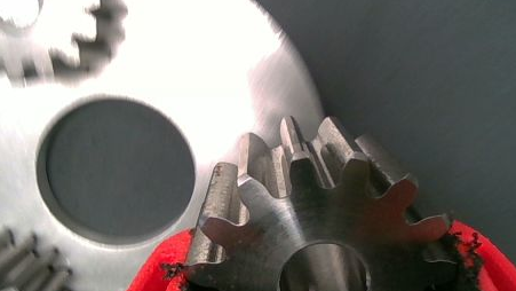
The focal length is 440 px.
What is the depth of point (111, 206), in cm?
15.0
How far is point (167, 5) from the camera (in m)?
0.136
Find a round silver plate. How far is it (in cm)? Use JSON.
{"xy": [201, 56], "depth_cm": 13.9}
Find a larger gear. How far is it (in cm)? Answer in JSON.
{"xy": [296, 221], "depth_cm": 7.4}
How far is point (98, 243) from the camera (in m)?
0.148
